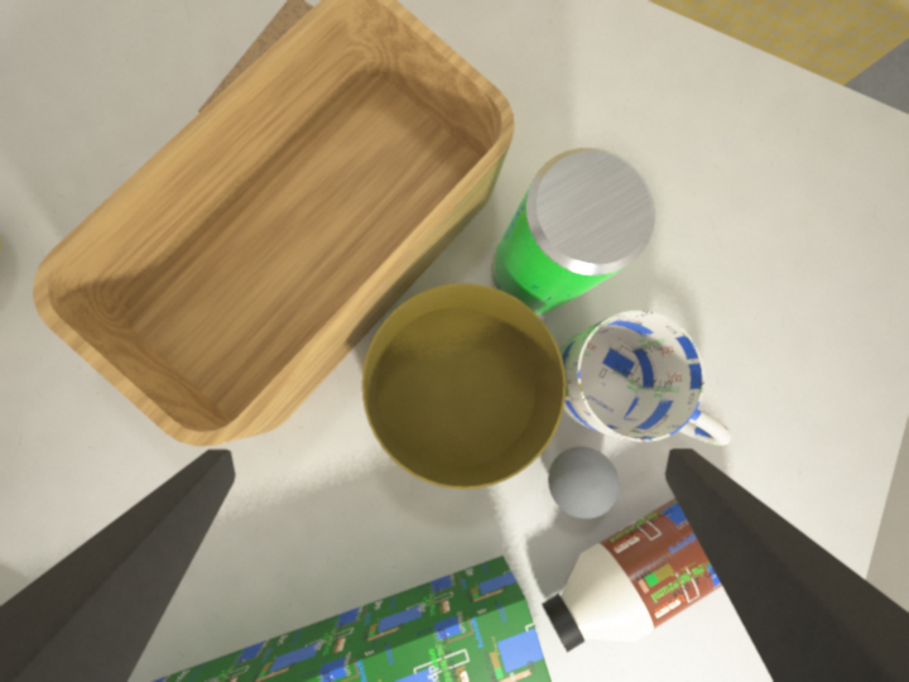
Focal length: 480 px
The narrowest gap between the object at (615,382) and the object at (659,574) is 30 mm.
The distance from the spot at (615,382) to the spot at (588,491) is 89 mm.
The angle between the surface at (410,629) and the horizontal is 90 deg.
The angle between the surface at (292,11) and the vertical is 90 deg.
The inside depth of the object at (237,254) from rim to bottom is 72 mm.
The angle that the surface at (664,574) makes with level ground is 16 deg.
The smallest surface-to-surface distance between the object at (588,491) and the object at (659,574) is 17 mm.
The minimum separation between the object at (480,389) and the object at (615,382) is 4 mm.
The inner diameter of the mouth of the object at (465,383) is 117 mm.
